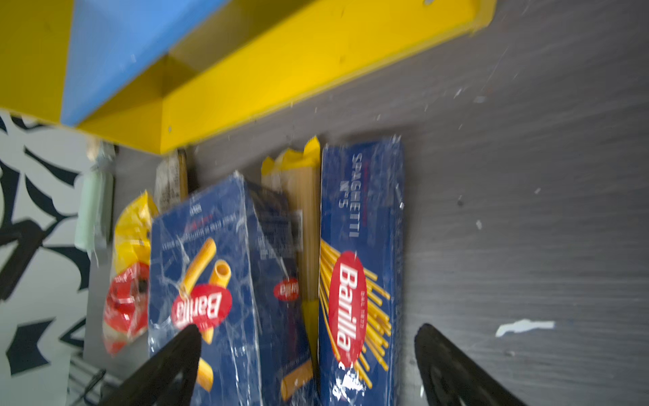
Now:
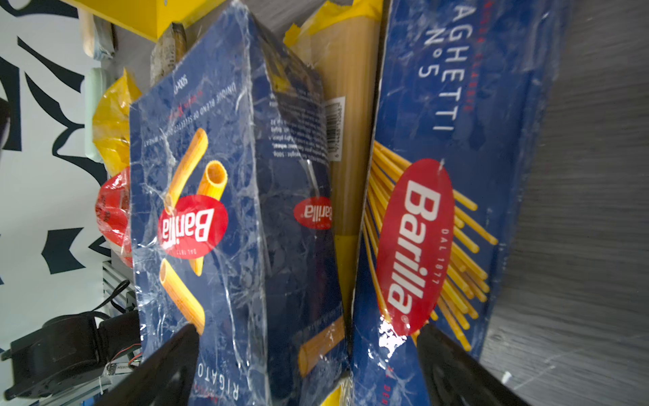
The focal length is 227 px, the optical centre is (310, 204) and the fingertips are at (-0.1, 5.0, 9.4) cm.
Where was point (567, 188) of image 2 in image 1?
[425, 261]
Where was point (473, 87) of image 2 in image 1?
[365, 212]
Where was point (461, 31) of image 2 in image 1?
[356, 184]
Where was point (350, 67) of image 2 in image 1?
[304, 193]
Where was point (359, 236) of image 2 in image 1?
[317, 301]
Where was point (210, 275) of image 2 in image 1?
[219, 340]
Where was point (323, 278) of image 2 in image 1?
[295, 332]
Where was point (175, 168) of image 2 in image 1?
[189, 265]
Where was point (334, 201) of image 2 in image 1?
[300, 279]
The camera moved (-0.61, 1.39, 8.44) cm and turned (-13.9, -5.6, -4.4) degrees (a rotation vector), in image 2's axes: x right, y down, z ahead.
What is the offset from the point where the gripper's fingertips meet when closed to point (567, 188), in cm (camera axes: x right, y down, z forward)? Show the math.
Match in image 1: (425, 261)
Lens distortion: small
Without the rotation = (425, 261) rotated by (13.9, 5.6, 4.4) degrees = (447, 216)
Disparity in x = 447 − 567 = -120 px
Pixels from centre = 447 − 310 = 137 px
Depth = (focal length × move right − pixels from centre × move ahead) / disparity = (227 × (-0.61) − 137 × 8.44) / (-120) = (-138.47 − 1156.28) / (-120) = -1294.75 / (-120) = 10.8 cm
Right of the camera = (x − centre x) × depth / focal length = (567 − 310) × 10.8 / 227 = 12.2 cm
Down from the camera = (y − centre y) × depth / focal length = (188 − 204) × 10.8 / 227 = -0.8 cm
From the fingertips = (right, down, depth) − fingertips = (12.2, -0.8, 10.8) − (-0.1, 5.0, 9.4) = (12.3, -5.8, 1.4) cm
Would closing now pinch that exact spot? no
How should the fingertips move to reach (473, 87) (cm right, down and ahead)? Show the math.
Match in image 1: (365, 212)
Lens distortion: small
Without the rotation = (365, 212) rotated by (13.9, 5.6, 4.4) degrees = (392, 161)
Disparity in x = 392 − 473 = -81 px
Pixels from centre = 392 − 310 = 82 px
Depth = (focal length × move right − pixels from centre × move ahead) / disparity = (227 × (-0.61) − 82 × 8.44) / (-81) = (-138.47 − 692.08) / (-81) = -830.55 / (-81) = 10.3 cm
Right of the camera ≈ 7.5 cm
Down from the camera ≈ -5.0 cm
From the fingertips = (right, down, depth) − fingertips = (7.5, -5.0, 10.3) − (-0.1, 5.0, 9.4) = (7.6, -10.0, 0.9) cm
Would closing now pinch that exact spot? no
